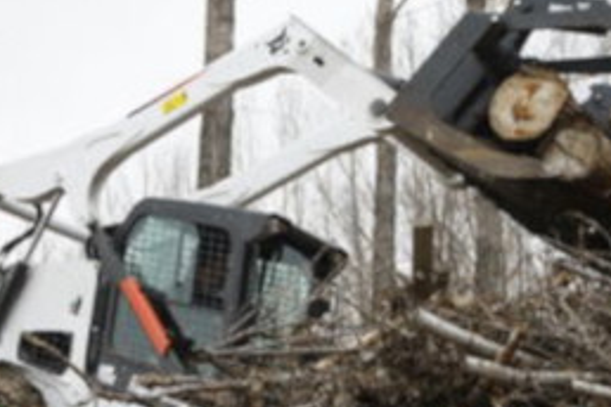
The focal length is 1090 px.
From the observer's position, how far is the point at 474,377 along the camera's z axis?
231 inches

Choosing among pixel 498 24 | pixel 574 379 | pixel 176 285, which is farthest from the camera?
pixel 176 285

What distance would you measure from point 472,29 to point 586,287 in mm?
1692

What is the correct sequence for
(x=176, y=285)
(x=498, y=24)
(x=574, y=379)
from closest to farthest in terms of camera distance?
(x=574, y=379)
(x=498, y=24)
(x=176, y=285)

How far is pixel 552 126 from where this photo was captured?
20.3 ft

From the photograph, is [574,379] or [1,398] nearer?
[574,379]

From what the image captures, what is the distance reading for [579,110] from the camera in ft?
20.5

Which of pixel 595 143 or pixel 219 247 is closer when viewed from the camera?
pixel 595 143

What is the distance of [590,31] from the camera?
6.24 m

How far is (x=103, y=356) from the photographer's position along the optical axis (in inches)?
304

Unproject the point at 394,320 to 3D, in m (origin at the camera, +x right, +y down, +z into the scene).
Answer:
(0.48, 0.63, 5.86)

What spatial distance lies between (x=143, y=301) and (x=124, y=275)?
33cm

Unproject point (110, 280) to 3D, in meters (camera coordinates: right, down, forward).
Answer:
(-1.39, 0.55, 7.77)

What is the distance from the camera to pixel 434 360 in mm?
5762

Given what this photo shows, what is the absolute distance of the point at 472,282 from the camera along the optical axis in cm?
723

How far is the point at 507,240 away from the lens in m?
15.2

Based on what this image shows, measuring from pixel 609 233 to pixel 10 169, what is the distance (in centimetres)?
508

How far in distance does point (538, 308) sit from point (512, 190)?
0.71m

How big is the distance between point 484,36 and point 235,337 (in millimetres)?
2428

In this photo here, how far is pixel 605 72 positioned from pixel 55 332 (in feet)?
14.4

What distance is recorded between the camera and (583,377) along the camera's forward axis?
5.51 m

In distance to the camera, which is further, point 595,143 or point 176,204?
point 176,204

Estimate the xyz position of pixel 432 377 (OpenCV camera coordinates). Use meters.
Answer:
(0.69, 0.95, 5.93)
